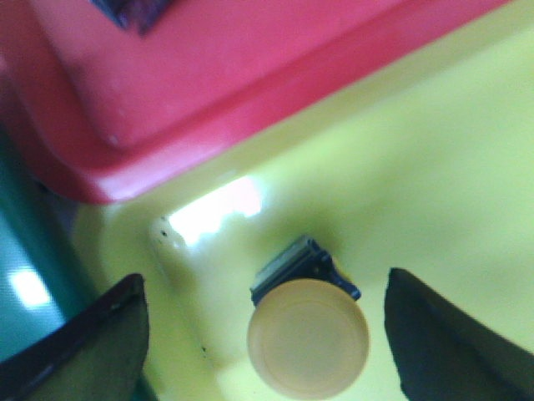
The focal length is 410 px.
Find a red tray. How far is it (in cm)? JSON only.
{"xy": [168, 75], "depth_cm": 20.1}
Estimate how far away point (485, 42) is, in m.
0.186
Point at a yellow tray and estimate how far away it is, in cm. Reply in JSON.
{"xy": [434, 167], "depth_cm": 19.8}
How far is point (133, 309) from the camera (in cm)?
10.0
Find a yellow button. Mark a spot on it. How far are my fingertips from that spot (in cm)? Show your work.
Where the fingertips would meet: at (275, 303), depth ≈ 11.7 cm
Yellow button: at (308, 338), depth ≈ 12.9 cm
Ahead = object depth - fingertip depth = 12.9 - 11.7 = 1.2 cm
Right of the fingertips ≈ 1.1 cm
Down from the fingertips ≈ 1.4 cm
Distance = √(ahead² + right² + down²) = √(1.2² + 1.1² + 1.4²) = 2.1 cm
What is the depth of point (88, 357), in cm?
7.9
